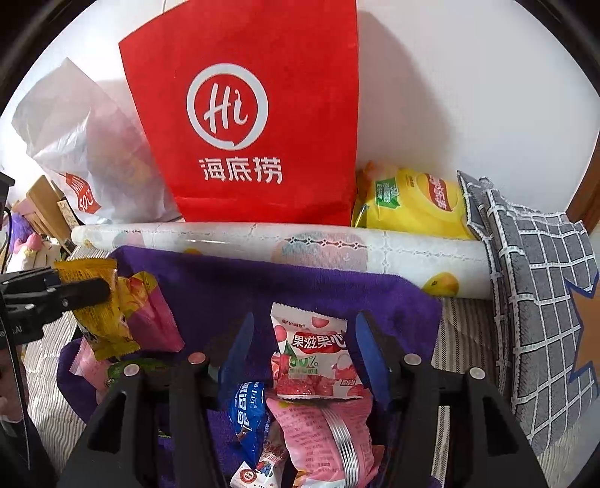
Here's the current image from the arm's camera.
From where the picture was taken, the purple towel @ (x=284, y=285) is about 20.1 cm away.
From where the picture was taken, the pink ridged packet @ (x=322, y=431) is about 9.8 cm away.
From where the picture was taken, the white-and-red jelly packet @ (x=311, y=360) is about 13.7 cm away.
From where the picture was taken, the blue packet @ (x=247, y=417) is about 11.7 cm away.
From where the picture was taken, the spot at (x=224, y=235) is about 21.3 cm away.
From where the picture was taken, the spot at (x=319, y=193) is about 20.9 cm away.
